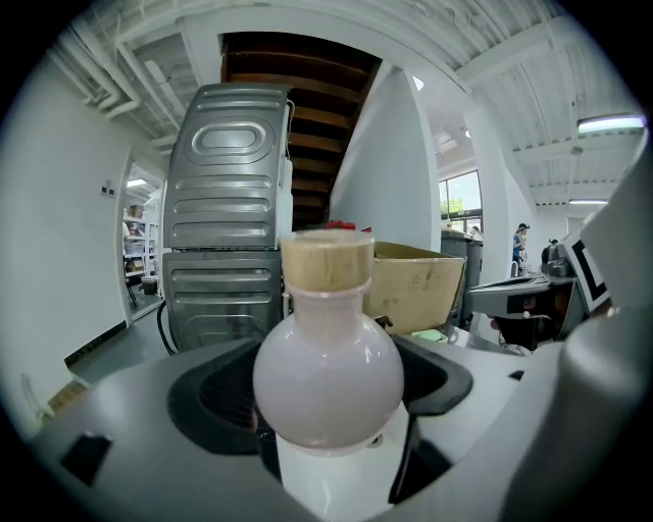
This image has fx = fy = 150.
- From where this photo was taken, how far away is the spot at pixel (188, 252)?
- Somewhere near 47.3 cm.
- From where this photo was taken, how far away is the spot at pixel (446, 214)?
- Somewhere near 412.3 cm.
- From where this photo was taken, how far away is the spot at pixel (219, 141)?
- Somewhere near 44.9 cm.
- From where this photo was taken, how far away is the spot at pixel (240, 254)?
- Somewhere near 53.7 cm.
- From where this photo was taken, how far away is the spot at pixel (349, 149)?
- Somewhere near 157.1 cm.
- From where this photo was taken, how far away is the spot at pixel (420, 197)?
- Somewhere near 80.1 cm.
